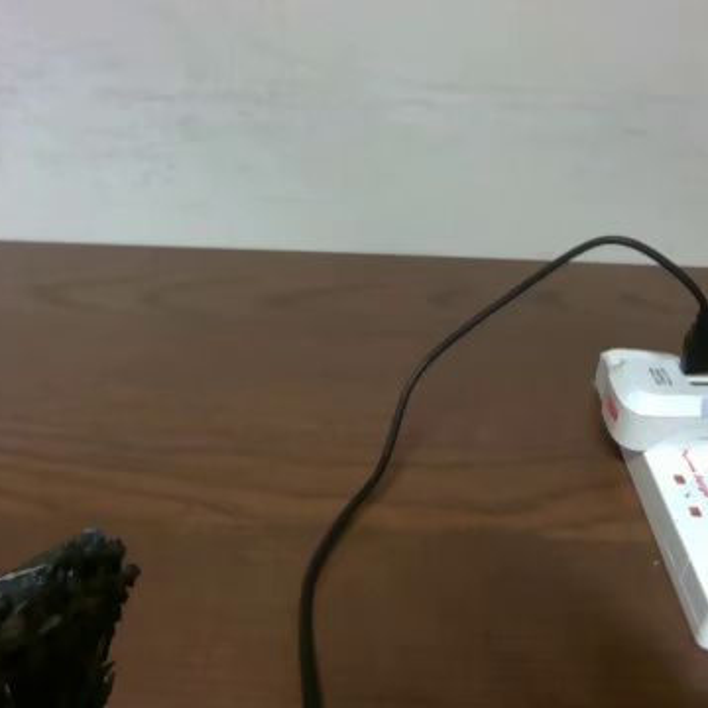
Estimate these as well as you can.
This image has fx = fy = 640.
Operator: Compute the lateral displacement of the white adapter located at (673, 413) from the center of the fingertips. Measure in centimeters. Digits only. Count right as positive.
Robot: +12.9
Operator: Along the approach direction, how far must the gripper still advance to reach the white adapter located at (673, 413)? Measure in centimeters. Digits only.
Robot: 21.5
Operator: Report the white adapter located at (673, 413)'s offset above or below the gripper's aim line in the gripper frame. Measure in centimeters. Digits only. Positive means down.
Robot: +9.5
